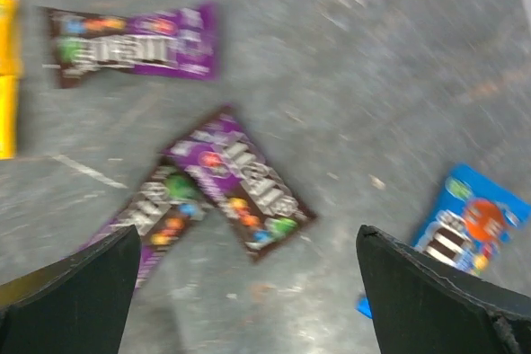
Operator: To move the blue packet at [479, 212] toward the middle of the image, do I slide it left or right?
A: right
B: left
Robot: B: left
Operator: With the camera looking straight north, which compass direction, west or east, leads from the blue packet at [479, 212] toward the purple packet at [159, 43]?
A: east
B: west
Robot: B: west
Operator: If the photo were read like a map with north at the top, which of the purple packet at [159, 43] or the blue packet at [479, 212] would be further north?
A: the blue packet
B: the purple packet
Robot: B: the purple packet
